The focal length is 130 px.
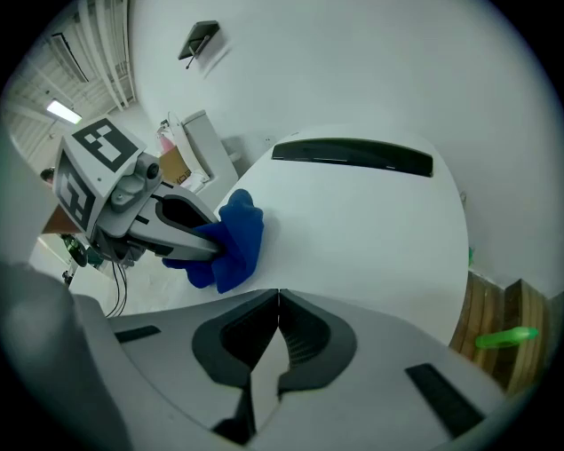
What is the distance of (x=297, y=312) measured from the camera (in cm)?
7.9

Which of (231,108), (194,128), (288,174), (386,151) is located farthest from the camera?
(231,108)

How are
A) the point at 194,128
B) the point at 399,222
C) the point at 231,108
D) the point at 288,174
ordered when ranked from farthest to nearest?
1. the point at 231,108
2. the point at 194,128
3. the point at 288,174
4. the point at 399,222

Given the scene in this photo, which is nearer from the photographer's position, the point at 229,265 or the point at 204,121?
the point at 229,265

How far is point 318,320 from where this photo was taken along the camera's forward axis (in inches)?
2.48

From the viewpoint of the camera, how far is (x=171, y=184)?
0.138 m

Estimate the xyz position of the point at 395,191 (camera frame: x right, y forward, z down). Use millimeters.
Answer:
(144, 139, -43)

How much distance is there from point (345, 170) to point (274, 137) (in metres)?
0.507

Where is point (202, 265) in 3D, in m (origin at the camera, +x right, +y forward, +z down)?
(-0.096, 0.148, 0.049)

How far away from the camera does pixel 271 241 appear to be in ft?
0.595

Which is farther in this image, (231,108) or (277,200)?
(231,108)

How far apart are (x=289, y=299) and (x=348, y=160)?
0.209 metres

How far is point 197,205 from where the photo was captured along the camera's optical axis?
15.5 centimetres

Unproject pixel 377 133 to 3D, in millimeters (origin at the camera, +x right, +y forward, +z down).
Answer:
(168, 178, -159)

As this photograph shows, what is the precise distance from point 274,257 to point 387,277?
128 mm

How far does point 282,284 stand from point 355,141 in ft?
0.773

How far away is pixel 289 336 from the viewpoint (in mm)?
91

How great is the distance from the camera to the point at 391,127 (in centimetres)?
19.6

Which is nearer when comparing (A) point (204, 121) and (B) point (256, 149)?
(A) point (204, 121)

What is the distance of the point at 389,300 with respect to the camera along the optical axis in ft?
0.318

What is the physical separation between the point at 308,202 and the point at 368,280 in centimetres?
12.1

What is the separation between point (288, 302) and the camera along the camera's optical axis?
90 millimetres

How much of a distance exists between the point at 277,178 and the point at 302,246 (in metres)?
0.141
